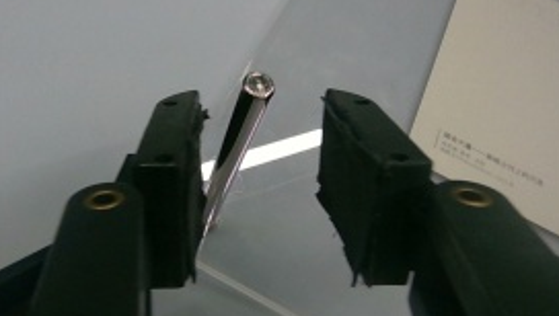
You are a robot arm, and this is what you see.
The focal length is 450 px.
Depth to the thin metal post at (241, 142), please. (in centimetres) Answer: ~8.7 cm
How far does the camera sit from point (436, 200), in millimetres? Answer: ~78 mm
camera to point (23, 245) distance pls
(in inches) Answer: ~4.7 in
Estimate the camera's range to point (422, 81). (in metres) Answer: ~0.191 m
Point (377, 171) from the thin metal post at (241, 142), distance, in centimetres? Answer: ~2.6 cm
